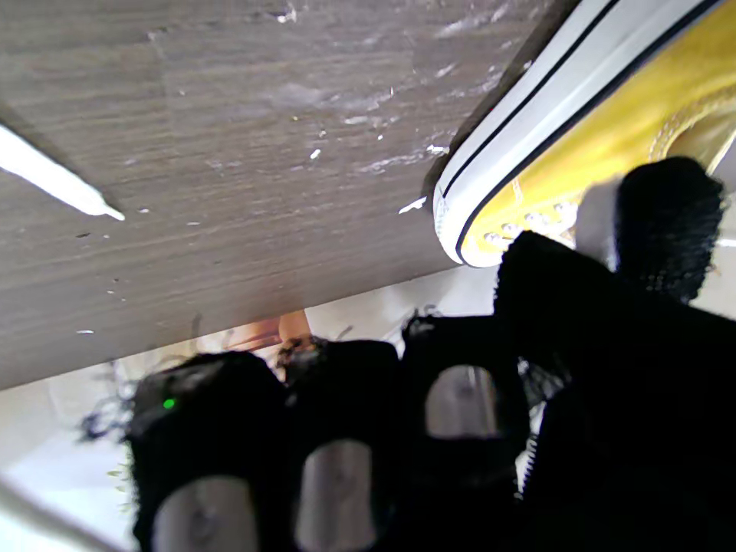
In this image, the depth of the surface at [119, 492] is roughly 16.6 in.
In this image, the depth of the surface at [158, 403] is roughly 2.9 in.
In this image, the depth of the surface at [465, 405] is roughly 2.6 in.
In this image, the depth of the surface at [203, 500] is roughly 2.6 in.
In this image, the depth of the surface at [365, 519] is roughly 2.5 in.
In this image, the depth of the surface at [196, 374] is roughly 3.0 in.
